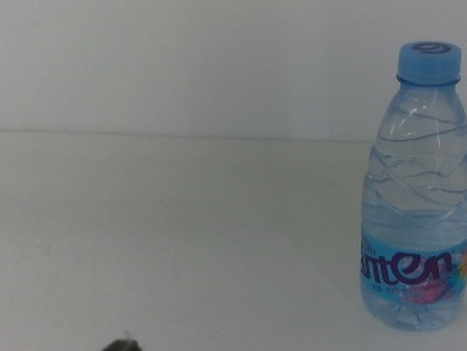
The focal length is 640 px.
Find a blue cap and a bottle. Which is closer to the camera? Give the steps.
Blue cap: pixel (428, 57), depth ≈ 31.3 cm
Bottle: pixel (418, 211), depth ≈ 34.6 cm
Depths: 31.3 < 34.6
Answer: blue cap
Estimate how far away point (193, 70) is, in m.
0.613
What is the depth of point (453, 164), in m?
0.336
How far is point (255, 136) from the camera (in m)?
0.642
